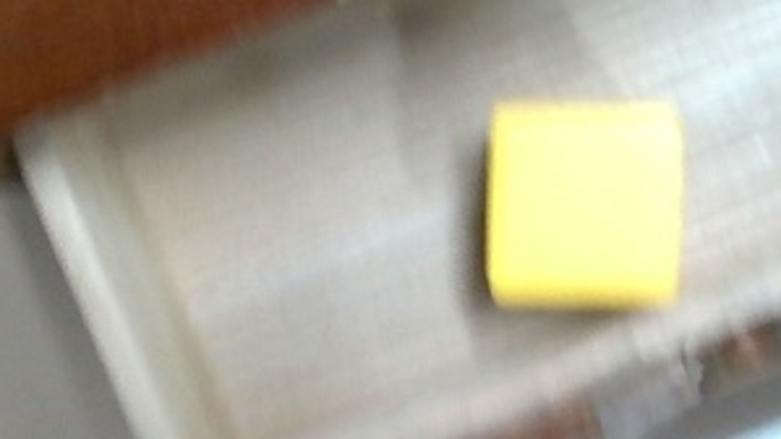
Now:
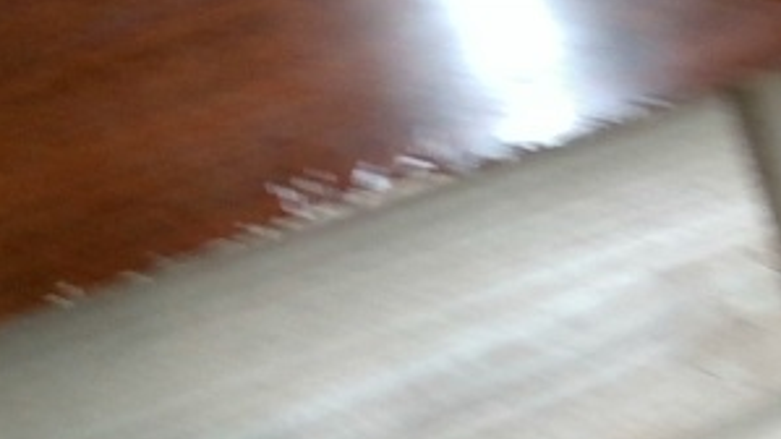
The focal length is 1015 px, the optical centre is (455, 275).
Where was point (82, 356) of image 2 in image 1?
[336, 115]
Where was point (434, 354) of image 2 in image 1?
[691, 96]
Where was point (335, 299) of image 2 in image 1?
[585, 44]
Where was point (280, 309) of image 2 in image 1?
[529, 58]
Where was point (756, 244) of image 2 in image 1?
out of view
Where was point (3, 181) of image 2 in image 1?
out of view
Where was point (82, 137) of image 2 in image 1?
out of view
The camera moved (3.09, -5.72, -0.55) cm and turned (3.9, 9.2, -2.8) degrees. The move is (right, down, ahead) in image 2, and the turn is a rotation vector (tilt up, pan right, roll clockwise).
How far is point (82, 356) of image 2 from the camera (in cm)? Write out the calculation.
Match in image 1: (336, 115)
Lens distortion: small
With the camera's turn undone = (336, 115) rotated by (-3.9, -9.2, 2.8) degrees = (175, 172)
Disparity in y = 172 - 356 = -184 px
Pixels from centre = 172 - 275 = -103 px
Depth = (focal length * move down - pixels from centre * move ahead) / disparity = (1015 * (-5.72) - (-103) * (-0.55)) / (-184) = (-5805.8 - 56.65) / (-184) = -5862.45 / (-184) = 31.9 cm
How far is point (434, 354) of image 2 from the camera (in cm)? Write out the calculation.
Match in image 1: (691, 96)
Lens distortion: small
With the camera's turn undone = (691, 96) rotated by (-3.9, -9.2, 2.8) degrees = (529, 177)
Disparity in y = 177 - 354 = -177 px
Pixels from centre = 177 - 275 = -98 px
Depth = (focal length * move down - pixels from centre * move ahead) / disparity = (1015 * (-5.72) - (-98) * (-0.55)) / (-177) = (-5805.8 - 53.9) / (-177) = -5859.7 / (-177) = 33.1 cm
